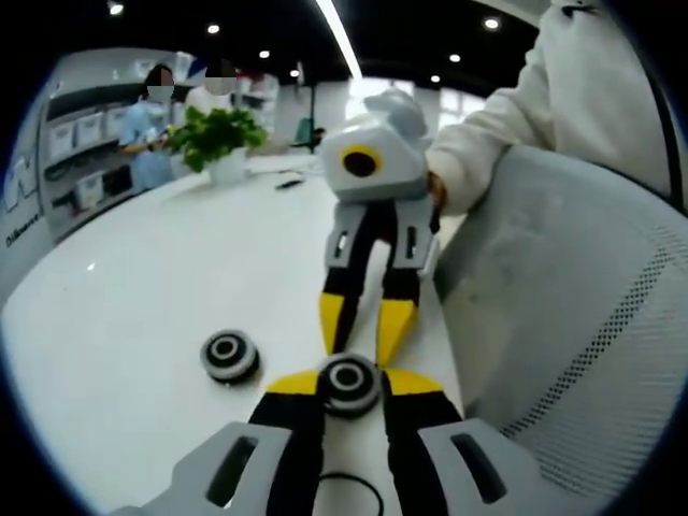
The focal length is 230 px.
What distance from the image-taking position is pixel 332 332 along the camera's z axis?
154 millimetres

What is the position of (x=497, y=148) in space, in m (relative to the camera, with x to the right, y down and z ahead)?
(0.184, -0.142, 0.215)

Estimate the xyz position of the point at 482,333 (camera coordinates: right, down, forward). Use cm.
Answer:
(12.1, 6.4, 17.6)

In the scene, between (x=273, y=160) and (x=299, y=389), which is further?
(x=273, y=160)

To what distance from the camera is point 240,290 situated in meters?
0.214

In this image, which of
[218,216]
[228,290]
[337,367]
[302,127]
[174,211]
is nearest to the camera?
[337,367]

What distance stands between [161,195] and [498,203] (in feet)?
3.366

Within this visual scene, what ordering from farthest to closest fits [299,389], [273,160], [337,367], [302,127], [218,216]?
1. [302,127]
2. [273,160]
3. [218,216]
4. [337,367]
5. [299,389]

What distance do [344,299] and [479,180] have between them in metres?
0.206

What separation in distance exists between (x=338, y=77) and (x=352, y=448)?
220.14 inches

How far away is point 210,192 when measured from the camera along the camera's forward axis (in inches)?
23.42

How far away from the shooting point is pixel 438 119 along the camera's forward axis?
390.0 cm

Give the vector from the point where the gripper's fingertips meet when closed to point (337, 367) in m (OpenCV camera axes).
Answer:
(-0.011, 0.005, 0.013)

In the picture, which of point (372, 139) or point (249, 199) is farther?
point (249, 199)

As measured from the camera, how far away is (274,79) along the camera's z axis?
3.265m

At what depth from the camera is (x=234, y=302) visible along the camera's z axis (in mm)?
198

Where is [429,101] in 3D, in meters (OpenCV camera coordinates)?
(1.703, -3.445, 3.772)

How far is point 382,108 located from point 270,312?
0.190m

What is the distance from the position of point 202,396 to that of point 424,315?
0.641 feet

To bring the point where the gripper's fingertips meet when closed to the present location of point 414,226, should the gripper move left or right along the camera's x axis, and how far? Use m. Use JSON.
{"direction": "right", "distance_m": 0.043}

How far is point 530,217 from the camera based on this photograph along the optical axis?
16.4 centimetres

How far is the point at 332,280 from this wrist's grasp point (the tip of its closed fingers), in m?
0.073

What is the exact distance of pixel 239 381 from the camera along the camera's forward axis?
0.405 feet

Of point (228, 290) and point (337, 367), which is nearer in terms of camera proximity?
point (337, 367)

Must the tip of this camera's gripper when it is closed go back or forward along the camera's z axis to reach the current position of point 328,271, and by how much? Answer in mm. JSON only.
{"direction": "forward", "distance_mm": 59}

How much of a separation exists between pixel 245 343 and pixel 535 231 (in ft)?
0.834

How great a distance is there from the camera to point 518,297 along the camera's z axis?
15.4 centimetres
